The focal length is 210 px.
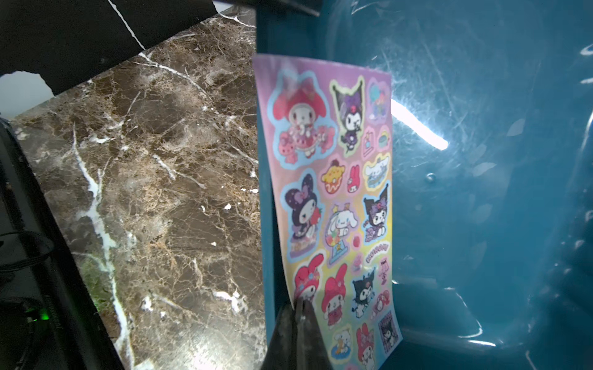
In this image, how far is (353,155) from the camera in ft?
0.325

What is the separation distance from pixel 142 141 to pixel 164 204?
95 mm

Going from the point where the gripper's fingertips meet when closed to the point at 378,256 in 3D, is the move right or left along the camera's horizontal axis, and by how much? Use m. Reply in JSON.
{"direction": "right", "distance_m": 0.046}

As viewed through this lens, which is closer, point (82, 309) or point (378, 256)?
point (378, 256)

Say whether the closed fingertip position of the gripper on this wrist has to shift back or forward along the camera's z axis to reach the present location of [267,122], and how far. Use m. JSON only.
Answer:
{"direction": "back", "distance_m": 0.028}

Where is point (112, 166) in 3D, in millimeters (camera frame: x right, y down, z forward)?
(-207, -25, 238)

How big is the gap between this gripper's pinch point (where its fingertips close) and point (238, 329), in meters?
0.095

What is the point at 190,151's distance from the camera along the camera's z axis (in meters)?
0.244

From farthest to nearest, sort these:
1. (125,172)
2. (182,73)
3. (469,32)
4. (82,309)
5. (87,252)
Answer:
(182,73) > (125,172) > (87,252) > (82,309) > (469,32)

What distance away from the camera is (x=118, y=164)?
23.9cm

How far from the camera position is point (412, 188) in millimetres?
127

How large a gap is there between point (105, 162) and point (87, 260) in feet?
0.353

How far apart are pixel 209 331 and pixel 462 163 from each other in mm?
207

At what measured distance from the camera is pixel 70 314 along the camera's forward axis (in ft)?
0.559

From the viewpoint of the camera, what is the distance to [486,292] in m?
0.127

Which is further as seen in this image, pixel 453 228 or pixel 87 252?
pixel 87 252

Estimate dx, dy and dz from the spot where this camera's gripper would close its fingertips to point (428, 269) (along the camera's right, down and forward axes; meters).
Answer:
(0.087, -0.002, 0.039)

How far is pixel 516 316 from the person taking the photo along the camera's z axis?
0.126 metres

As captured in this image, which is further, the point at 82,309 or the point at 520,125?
the point at 82,309

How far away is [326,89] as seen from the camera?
80mm

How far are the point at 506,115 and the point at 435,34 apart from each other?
5.6cm

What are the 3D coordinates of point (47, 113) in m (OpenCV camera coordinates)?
(-0.334, -0.098, 0.282)

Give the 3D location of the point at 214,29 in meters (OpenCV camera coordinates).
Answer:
(-0.139, -0.264, 0.366)

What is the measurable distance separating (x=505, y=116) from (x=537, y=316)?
11.2cm

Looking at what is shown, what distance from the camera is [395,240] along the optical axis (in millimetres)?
136

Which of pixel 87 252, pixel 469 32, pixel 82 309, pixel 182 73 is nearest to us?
pixel 469 32

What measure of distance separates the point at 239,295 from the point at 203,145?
164 mm
